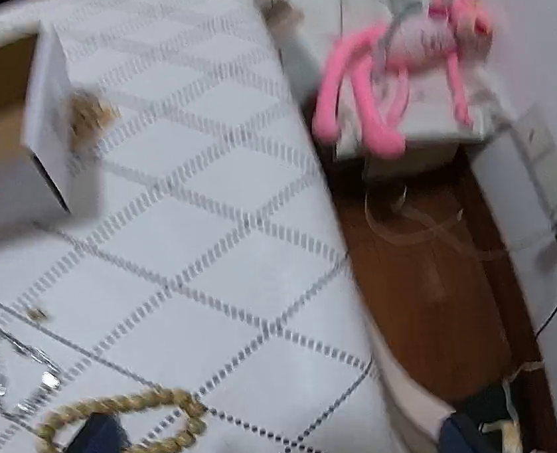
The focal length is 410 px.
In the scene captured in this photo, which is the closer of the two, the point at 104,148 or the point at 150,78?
the point at 104,148

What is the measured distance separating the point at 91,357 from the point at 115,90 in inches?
8.00

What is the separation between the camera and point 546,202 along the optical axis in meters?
0.60

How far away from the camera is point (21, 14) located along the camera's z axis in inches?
13.14

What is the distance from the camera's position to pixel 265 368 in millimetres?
221

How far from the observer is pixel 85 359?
20.8 centimetres

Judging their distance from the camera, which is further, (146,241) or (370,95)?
(370,95)

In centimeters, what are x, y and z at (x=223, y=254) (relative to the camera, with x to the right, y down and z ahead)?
(-3.3, 1.6, 24.7)

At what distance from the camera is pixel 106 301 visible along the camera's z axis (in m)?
0.22

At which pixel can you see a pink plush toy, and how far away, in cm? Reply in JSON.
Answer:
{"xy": [401, 52], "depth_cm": 68.3}

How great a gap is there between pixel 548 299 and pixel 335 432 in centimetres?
62.1

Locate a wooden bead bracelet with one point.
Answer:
(122, 424)

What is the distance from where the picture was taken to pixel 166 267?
239mm

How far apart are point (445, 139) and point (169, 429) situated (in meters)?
0.65

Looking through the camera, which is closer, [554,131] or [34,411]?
[34,411]

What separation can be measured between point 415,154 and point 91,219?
1.983 ft

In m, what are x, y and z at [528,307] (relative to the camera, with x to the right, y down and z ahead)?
(0.484, 0.137, 0.676)

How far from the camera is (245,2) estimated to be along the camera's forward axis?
0.36 m

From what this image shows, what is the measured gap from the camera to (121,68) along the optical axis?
0.31 metres
